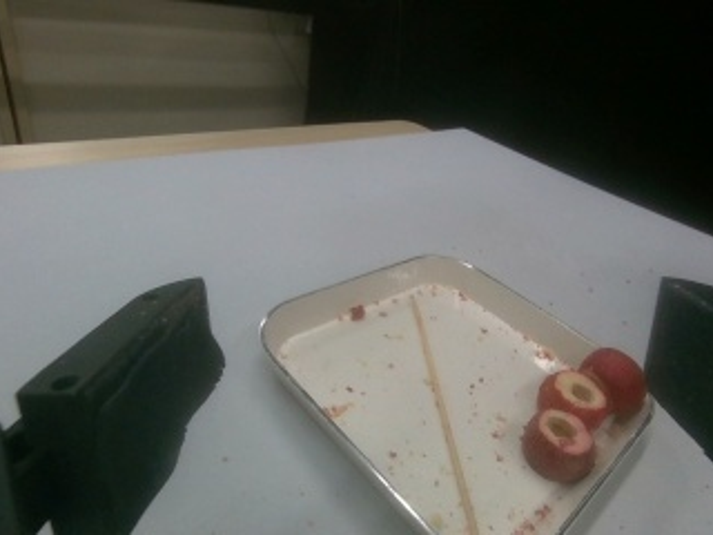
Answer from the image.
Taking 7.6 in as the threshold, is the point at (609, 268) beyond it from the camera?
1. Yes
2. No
1.
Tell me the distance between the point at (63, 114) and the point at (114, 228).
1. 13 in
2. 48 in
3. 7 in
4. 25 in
2.
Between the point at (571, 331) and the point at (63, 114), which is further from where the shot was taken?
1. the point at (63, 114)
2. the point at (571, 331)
1.
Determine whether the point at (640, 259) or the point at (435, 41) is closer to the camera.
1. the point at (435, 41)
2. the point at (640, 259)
2.
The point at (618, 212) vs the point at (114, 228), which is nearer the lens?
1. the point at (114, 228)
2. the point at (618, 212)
1.
